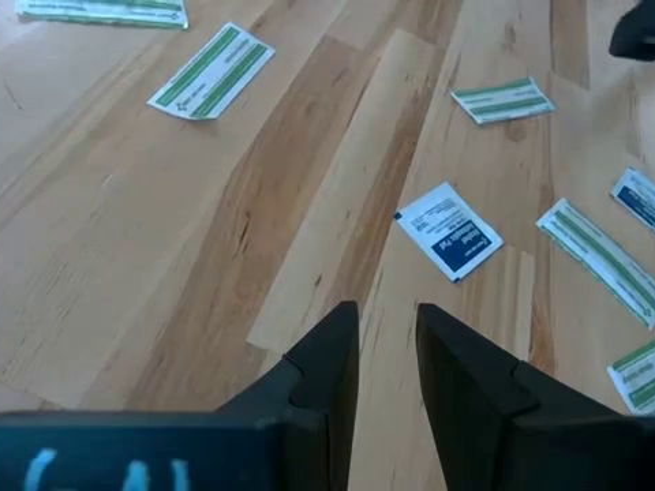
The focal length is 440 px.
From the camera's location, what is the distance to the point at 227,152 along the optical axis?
0.785 feet

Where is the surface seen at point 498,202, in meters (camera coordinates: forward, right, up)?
(0.270, 0.107, 0.027)

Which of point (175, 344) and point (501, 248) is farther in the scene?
point (501, 248)

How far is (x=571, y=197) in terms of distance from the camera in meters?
0.290

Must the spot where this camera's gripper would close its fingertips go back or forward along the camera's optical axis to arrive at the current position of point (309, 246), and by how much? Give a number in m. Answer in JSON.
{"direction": "forward", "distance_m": 0.112}

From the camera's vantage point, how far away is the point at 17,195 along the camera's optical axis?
19.9cm

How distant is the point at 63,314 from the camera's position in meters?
0.177

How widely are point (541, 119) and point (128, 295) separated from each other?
30.7cm

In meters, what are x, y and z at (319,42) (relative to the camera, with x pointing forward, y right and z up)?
(0.309, -0.005, 0.141)

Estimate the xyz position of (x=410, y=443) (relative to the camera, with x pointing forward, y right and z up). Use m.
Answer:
(0.181, 0.035, -0.083)

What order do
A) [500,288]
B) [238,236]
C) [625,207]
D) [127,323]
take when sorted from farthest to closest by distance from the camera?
[625,207], [500,288], [238,236], [127,323]

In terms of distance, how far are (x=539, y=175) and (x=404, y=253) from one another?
13.1 centimetres

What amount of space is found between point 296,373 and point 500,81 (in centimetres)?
34.2

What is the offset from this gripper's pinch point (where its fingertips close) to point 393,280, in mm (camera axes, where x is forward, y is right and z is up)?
(113, 17, 3)

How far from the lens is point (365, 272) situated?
0.220 meters

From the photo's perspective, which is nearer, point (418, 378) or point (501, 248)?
point (418, 378)

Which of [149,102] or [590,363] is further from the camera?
[149,102]

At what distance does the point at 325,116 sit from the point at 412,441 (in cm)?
18.8

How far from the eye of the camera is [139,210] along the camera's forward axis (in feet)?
0.685

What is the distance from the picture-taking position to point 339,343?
0.081 m

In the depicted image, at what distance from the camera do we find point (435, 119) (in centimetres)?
29.8

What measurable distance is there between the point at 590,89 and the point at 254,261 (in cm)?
34.3

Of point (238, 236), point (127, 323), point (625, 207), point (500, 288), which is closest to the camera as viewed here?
point (127, 323)

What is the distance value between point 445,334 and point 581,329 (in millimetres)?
191

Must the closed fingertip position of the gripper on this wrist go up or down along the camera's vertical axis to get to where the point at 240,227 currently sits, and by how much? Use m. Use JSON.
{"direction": "up", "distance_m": 0.029}

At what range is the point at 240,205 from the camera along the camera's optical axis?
0.223m

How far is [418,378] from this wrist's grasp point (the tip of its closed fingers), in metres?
0.100
